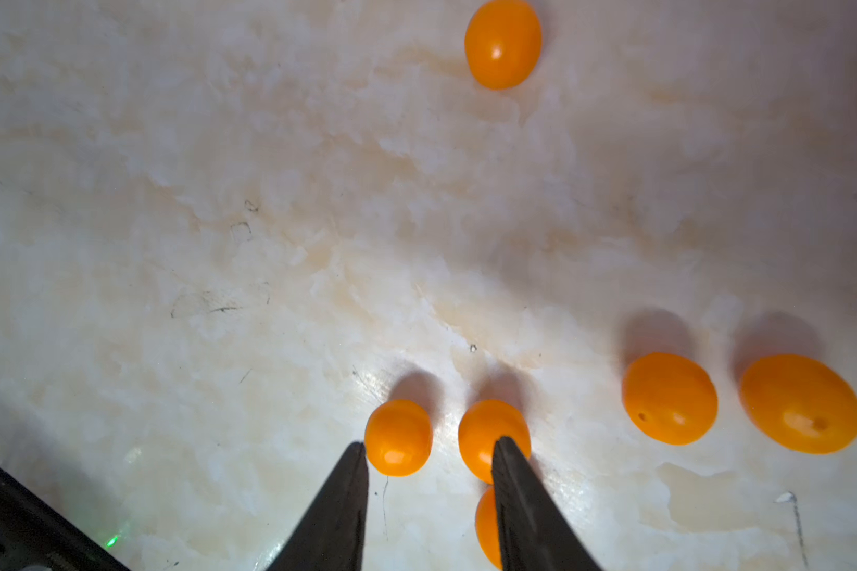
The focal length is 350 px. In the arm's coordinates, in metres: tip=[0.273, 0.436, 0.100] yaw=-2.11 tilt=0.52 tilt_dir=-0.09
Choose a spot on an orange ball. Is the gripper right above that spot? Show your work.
Orange ball: at (400, 428)
Spot straight below the gripper: (467, 366)
Error right in the image ≈ -0.027 m
Error up in the image ≈ -0.020 m
Image right, in the arm's axes = (cos(yaw), sin(yaw)) = (cos(-2.11), sin(-2.11)) = (-0.513, -0.858)
Image up, in the arm's axes = (-sin(yaw), cos(yaw)) = (0.858, -0.513)
Move = error right · image right + error up · image up = -0.027 · (-0.513, -0.858) + (-0.020) · (0.858, -0.513) = (-0.003, 0.033) m
Target = tip + move = (0.273, 0.436) + (-0.003, 0.033) = (0.270, 0.469) m
Distance to move = √((-0.003)² + 0.033²) = 0.033 m
Lined up (within 0.02 m)? 0.033 ≥ 0.02, so no
